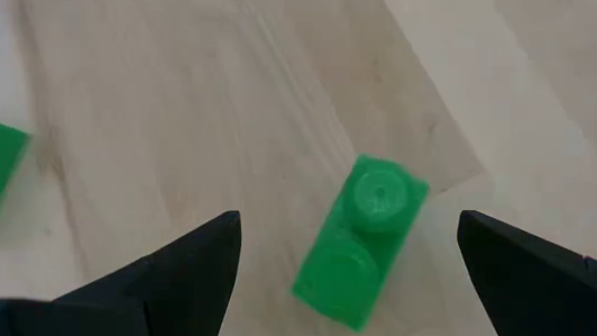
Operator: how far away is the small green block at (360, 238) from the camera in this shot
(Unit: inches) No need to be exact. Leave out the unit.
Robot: 5
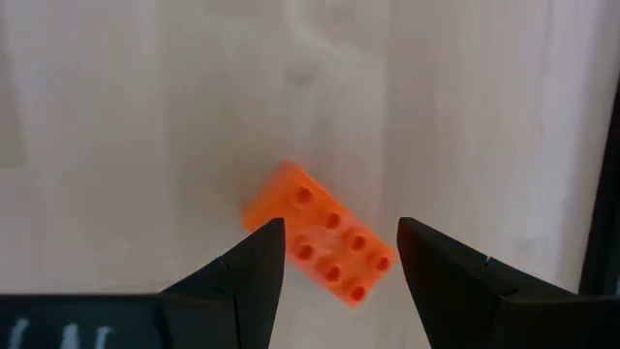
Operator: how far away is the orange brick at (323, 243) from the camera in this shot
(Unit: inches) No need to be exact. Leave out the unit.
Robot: 5
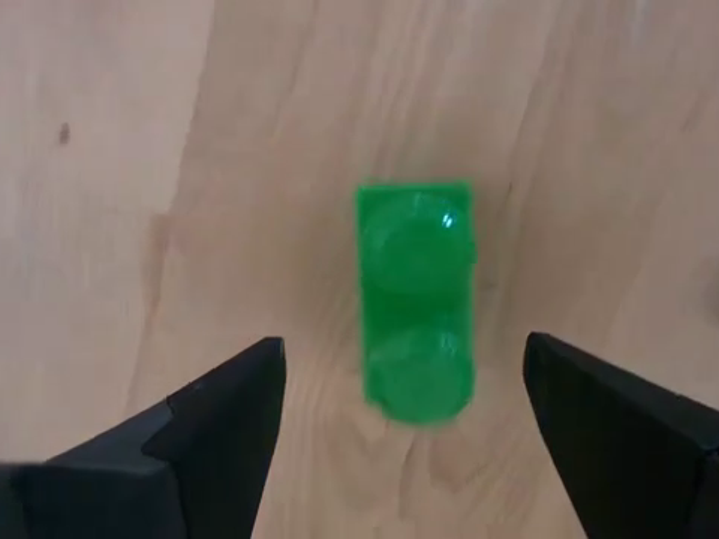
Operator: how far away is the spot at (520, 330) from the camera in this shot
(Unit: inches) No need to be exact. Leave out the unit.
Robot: 6
